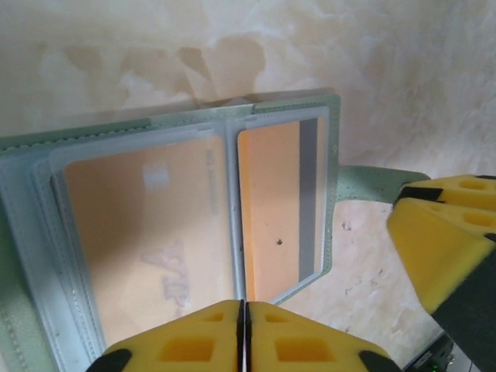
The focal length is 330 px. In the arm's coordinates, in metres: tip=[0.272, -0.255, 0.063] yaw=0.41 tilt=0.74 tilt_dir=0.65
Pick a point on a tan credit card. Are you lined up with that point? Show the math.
Tan credit card: pixel (149, 206)
Spot straight below the gripper: (169, 261)
Offset right in the image ≈ -0.005 m
Offset up in the image ≈ 0.023 m
Image right, in the arm's axes = (cos(yaw), sin(yaw)) = (cos(0.41), sin(0.41)) = (0.917, 0.399)
Image up, in the arm's axes = (-sin(yaw), cos(yaw)) = (-0.399, 0.917)
Move = offset right × image right + offset up × image up = -0.005 × (0.917, 0.399) + 0.023 × (-0.399, 0.917) = (-0.014, 0.019) m
Target = tip + move = (0.272, -0.255) + (-0.014, 0.019) = (0.258, -0.236) m
Length of the move = √((-0.014)² + 0.019²) = 0.024 m
Lined up (within 0.02 m)? 0.024 ≥ 0.02, so no
